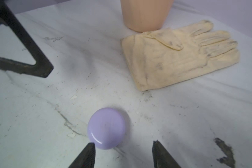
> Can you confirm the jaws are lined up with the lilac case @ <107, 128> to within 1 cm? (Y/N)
N
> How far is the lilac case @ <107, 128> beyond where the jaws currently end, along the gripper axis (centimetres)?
3.3 cm
